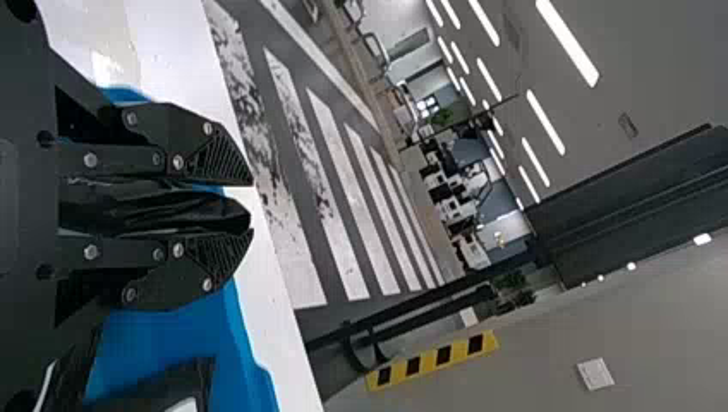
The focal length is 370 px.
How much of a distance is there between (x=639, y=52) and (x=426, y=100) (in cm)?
462.6

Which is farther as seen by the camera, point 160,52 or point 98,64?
point 160,52

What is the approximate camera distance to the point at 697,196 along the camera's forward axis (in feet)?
4.06

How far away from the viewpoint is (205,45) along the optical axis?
0.56m

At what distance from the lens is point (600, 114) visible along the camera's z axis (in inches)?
165.84

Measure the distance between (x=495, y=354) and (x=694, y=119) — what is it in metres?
2.42

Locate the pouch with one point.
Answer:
(163, 212)

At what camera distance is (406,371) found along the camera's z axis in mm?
2159

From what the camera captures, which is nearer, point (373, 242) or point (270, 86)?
point (270, 86)

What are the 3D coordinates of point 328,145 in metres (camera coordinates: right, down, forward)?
(-0.407, -0.588, 3.704)

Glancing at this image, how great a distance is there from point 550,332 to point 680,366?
55.1cm

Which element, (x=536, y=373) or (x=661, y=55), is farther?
(x=661, y=55)

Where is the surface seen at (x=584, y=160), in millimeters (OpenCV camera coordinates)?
(3080, -629, 5317)

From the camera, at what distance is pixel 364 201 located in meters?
3.97

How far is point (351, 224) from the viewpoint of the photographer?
3.24 meters

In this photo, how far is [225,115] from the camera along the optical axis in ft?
1.71

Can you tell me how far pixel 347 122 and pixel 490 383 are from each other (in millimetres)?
3720

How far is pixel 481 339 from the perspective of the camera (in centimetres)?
204.8
